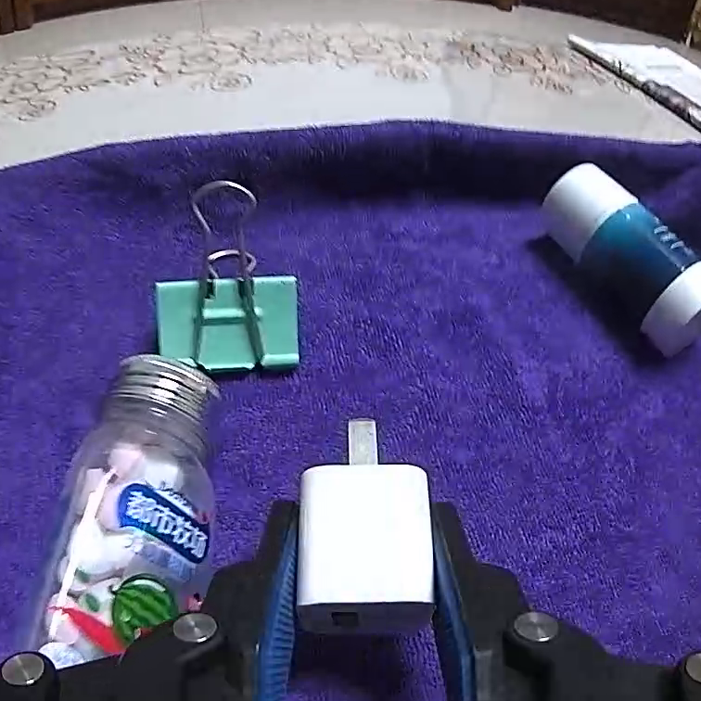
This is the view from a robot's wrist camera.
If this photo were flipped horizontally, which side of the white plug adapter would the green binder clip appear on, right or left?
right

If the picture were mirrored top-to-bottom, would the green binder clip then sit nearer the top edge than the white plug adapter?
no

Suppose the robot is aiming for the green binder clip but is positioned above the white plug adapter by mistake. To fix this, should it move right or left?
left

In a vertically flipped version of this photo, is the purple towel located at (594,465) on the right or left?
right

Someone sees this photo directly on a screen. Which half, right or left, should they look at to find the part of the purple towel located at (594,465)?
right

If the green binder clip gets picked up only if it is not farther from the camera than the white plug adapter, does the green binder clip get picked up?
no

